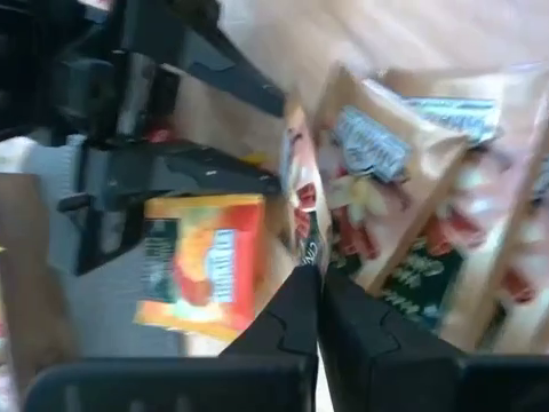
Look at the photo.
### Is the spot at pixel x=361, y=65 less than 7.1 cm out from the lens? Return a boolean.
false

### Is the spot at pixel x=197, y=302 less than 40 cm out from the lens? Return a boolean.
true

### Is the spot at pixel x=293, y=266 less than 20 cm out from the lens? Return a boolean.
true

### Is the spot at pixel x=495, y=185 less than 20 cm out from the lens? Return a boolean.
true

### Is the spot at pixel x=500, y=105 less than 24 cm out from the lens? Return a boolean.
true

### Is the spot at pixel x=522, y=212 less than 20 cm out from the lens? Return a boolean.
true

